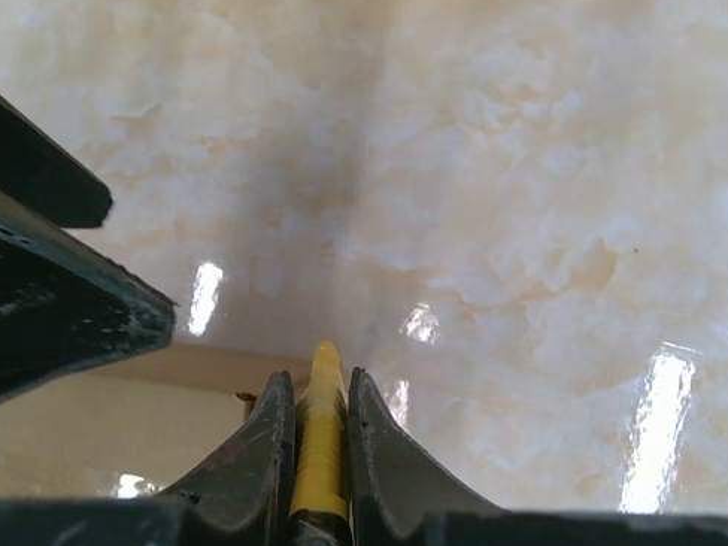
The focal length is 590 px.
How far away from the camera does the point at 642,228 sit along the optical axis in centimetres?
22.7

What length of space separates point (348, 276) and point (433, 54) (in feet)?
0.326

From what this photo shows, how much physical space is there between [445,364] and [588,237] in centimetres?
7.5

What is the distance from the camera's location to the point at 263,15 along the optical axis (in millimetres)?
268

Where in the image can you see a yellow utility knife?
(318, 421)

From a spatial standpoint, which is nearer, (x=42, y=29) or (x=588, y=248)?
(x=588, y=248)

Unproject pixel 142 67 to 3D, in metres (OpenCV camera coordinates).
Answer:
(-0.106, -0.098, 0.280)

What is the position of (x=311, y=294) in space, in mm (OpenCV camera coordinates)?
(-23, 10, 254)

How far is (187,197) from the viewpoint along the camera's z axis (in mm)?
270

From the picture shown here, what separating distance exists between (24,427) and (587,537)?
184 mm

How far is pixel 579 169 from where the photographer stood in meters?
0.234

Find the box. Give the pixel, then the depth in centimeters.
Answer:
(48, 437), 17.2 centimeters

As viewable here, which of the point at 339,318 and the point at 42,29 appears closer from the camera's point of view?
the point at 339,318

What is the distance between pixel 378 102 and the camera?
0.254 metres

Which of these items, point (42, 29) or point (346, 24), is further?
point (42, 29)

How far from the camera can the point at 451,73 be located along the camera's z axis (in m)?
0.248

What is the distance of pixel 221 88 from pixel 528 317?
0.557ft

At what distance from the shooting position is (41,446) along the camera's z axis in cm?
17.3

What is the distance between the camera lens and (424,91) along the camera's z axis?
249 mm
